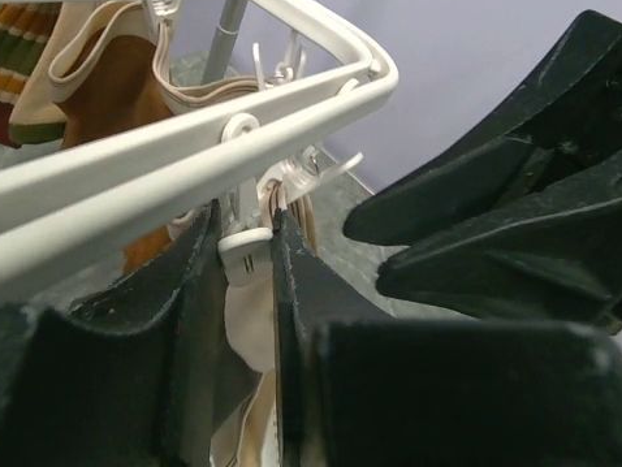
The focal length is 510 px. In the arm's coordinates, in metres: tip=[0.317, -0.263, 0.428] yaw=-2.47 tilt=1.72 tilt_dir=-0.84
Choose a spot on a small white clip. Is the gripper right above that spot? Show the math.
Small white clip: pixel (245, 243)
Spot straight below the gripper: (251, 218)
Gap right in the picture ~ -0.004 m
Gap up in the picture ~ -0.015 m
Picture right, in the arm's axes = (cos(yaw), sin(yaw)) = (cos(-2.47), sin(-2.47)) = (-0.783, -0.622)
Picture up, in the arm's axes = (-sin(yaw), cos(yaw)) = (0.622, -0.783)
Move = gap right * picture right + gap up * picture up = -0.004 * (-0.783, -0.622) + (-0.015) * (0.622, -0.783) = (-0.006, 0.014) m
Goal = tip + move = (0.317, -0.263) + (-0.006, 0.014) = (0.311, -0.249) m
Distance to move = sqrt((-0.006)**2 + 0.014**2) = 0.015 m
Lined up (within 0.02 m)? 0.015 < 0.02, so yes
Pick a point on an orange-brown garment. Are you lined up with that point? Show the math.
Orange-brown garment: pixel (111, 96)
Spot straight below the gripper: (251, 218)
Gap right in the picture ~ -0.064 m
Gap up in the picture ~ 0.151 m
Picture right, in the arm's axes = (cos(yaw), sin(yaw)) = (cos(-2.47), sin(-2.47)) = (-0.783, -0.622)
Picture up, in the arm's axes = (-sin(yaw), cos(yaw)) = (0.622, -0.783)
Move = gap right * picture right + gap up * picture up = -0.064 * (-0.783, -0.622) + 0.151 * (0.622, -0.783) = (0.144, -0.078) m
Goal = tip + move = (0.317, -0.263) + (0.144, -0.078) = (0.461, -0.341) m
Distance to move = sqrt(0.144**2 + (-0.078)**2) = 0.164 m
Lined up (within 0.02 m)? 0.164 >= 0.02, so no
